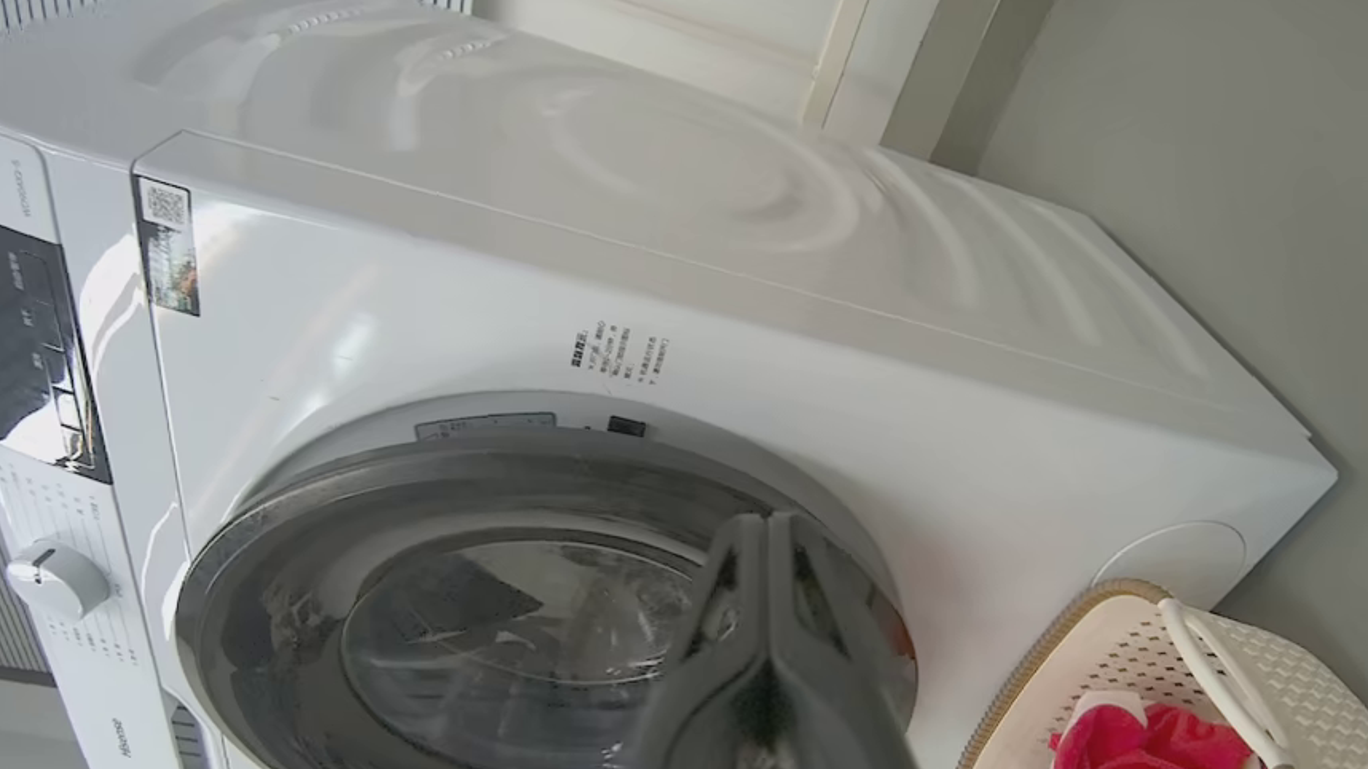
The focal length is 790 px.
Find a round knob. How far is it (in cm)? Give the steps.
Position in the image: (51, 575)
Edge pixels: (25, 549), (88, 613)
Span in pixels = √((88 − 25)² + (613 − 549)²) = 90 px
True span ≈ 5.1 cm
Depth = focal length × true span ÷ span in pixels = 790 × 5.1 ÷ 90 = 44.8 cm
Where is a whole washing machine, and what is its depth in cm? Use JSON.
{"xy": [420, 311], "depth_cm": 38.5}
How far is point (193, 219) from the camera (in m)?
0.354
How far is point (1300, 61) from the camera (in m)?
0.587
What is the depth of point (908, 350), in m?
0.422
